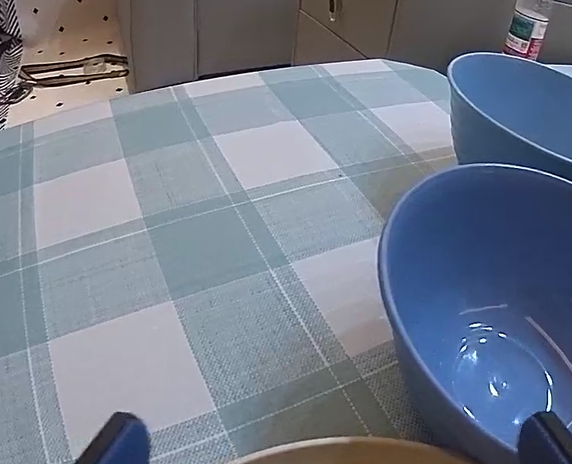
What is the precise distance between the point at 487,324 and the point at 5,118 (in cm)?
148.7

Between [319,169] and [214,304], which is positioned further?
[319,169]

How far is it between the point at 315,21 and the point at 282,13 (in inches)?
11.86

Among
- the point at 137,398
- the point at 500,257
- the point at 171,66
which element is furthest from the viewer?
the point at 171,66

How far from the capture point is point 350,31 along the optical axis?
2.967 ft

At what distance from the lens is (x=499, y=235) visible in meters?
0.23

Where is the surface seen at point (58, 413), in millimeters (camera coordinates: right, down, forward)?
(-116, 87, 205)

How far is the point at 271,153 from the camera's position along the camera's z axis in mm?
368

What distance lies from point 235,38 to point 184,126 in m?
1.03

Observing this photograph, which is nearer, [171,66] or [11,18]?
[171,66]

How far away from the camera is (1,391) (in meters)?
0.21

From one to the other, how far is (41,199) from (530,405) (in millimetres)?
347

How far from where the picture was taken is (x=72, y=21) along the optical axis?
1705mm

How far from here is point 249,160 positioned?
35.9 cm

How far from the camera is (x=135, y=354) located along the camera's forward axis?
23.4 centimetres

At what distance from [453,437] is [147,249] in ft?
0.69

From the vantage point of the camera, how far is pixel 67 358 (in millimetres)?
229

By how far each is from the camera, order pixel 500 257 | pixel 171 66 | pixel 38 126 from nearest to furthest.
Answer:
pixel 500 257 < pixel 38 126 < pixel 171 66

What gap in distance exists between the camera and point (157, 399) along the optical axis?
0.21 metres

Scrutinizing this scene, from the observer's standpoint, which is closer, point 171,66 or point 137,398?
point 137,398

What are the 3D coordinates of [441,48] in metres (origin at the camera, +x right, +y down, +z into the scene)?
(0.282, -0.352, 0.814)

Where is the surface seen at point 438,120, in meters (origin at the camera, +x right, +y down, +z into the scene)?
(0.142, -0.109, 0.426)

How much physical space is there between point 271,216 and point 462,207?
0.437 feet
